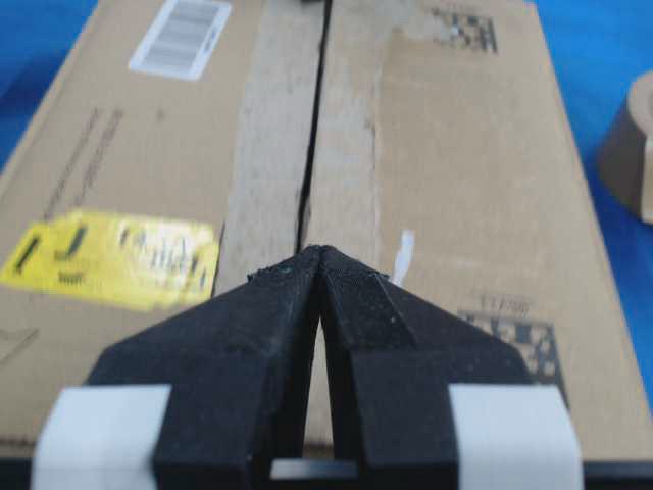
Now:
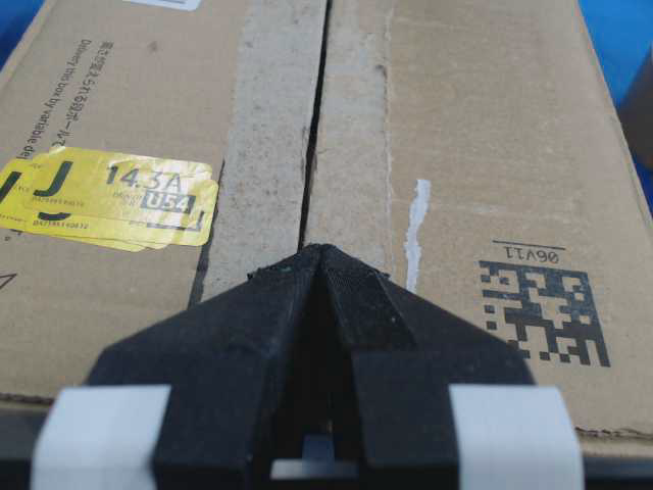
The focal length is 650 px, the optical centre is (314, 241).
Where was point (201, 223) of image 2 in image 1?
[204, 282]
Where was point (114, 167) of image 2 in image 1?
[126, 231]
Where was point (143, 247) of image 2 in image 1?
[153, 304]
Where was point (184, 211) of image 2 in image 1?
[189, 272]
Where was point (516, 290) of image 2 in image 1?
hidden
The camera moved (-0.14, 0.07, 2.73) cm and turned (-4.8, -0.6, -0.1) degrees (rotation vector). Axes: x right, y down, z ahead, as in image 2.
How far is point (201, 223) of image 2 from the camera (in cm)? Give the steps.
Match in image 1: (204, 282)
Lens distortion: small
Without the rotation = (204, 282) rotated by (4.8, 0.6, 0.1) degrees = (211, 227)
Parallax in x = 211 - 201 = 10 px
Pixels from centre = 211 - 314 = -103 px
Depth = (focal length × move right - pixels from centre × move ahead) / parallax = (650 × (-0.14) - (-103) × 2.73) / 10 = (-91 - (-281.19)) / 10 = 190.19 / 10 = 19.0 cm
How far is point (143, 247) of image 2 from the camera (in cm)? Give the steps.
Match in image 1: (153, 304)
Lens distortion: small
Without the rotation = (153, 304) rotated by (4.8, 0.6, 0.1) degrees = (161, 249)
Parallax in x = 161 - 143 = 18 px
Pixels from centre = 161 - 314 = -153 px
Depth = (focal length × move right - pixels from centre × move ahead) / parallax = (650 × (-0.14) - (-153) × 2.73) / 18 = (-91 - (-417.69)) / 18 = 326.69 / 18 = 18.1 cm
